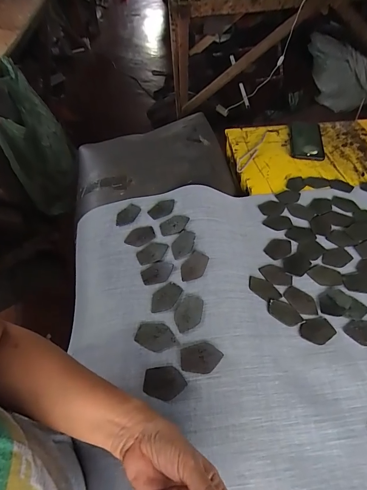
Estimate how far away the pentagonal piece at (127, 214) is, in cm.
57.4
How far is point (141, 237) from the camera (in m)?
0.54
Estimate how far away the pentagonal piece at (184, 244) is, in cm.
50.8
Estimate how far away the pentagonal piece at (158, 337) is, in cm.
41.6
